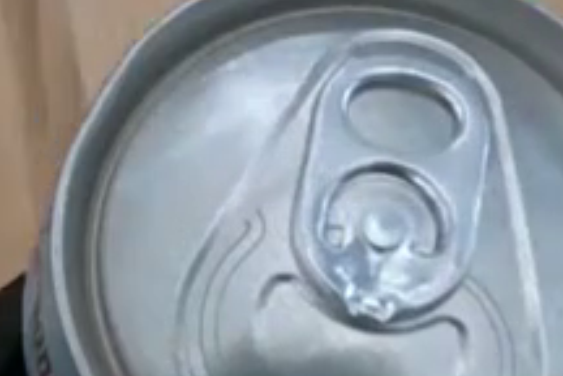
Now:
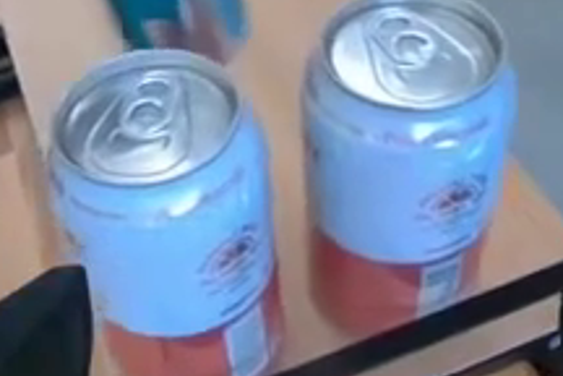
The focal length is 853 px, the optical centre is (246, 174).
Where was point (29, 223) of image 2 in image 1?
[10, 79]
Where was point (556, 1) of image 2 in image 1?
out of view
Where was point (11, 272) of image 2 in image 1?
out of view
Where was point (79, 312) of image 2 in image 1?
on the gripper
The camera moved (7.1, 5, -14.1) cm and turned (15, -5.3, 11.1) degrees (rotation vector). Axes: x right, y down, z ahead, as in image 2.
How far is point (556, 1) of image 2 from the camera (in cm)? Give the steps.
In image 1: out of view, so can't triangulate
Estimated depth ≈ 202.3 cm
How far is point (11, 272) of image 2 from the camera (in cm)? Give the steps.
In image 1: out of view, so can't triangulate
Estimated depth ≈ 54.5 cm
